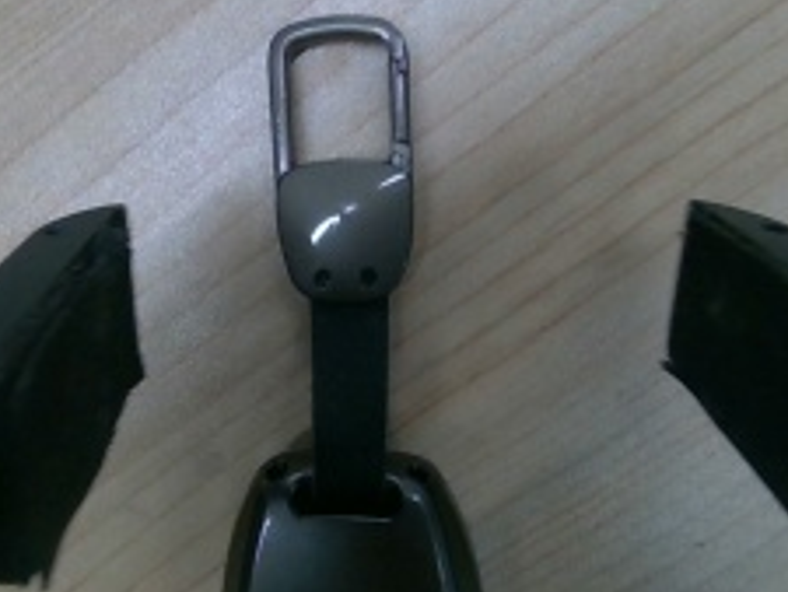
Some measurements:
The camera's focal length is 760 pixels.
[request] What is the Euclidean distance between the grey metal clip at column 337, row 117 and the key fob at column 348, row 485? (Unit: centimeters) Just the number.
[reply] 5.5
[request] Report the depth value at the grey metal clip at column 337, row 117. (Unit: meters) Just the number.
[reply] 0.121
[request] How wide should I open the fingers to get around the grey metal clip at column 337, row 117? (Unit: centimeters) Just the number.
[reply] 2.1
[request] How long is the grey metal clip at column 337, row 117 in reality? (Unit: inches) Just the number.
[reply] 1.7
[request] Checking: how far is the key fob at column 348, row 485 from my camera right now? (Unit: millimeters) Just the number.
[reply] 109
